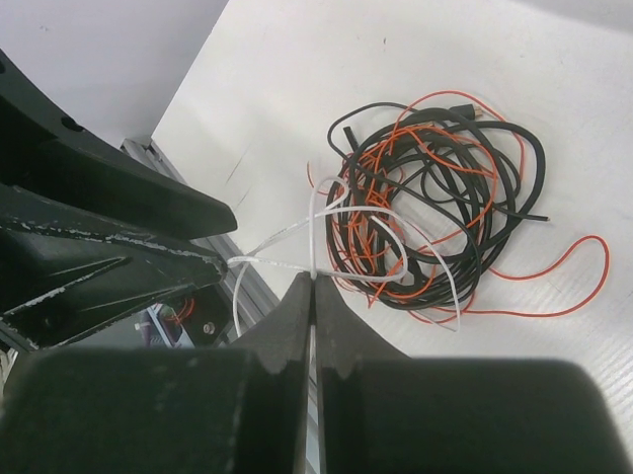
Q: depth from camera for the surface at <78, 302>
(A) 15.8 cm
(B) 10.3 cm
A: (A) 15.8 cm
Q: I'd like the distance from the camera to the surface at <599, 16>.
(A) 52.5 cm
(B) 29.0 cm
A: (B) 29.0 cm
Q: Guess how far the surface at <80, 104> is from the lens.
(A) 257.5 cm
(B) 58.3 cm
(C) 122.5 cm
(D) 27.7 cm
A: (B) 58.3 cm
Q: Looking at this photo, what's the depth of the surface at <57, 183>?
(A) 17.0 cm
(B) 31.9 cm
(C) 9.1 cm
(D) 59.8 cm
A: (A) 17.0 cm
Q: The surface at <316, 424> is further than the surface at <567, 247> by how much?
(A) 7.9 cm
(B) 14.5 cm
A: (A) 7.9 cm
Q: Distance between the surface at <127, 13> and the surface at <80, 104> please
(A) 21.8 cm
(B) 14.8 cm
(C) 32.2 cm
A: (B) 14.8 cm
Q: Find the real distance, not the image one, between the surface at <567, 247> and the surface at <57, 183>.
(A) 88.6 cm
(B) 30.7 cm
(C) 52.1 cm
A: (B) 30.7 cm
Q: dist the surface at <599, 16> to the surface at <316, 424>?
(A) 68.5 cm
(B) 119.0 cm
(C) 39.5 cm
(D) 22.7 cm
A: (C) 39.5 cm
